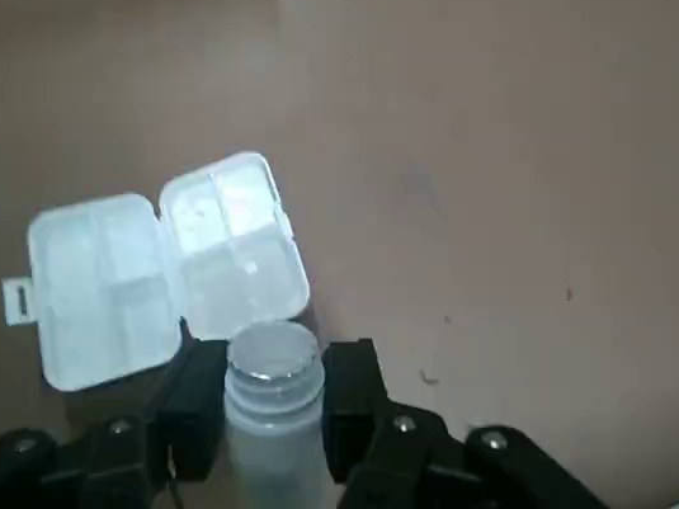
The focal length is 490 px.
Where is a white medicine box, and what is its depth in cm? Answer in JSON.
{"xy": [121, 273], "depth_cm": 29.8}
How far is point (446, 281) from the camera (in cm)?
30.7
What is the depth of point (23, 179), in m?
0.339
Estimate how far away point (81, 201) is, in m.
0.332
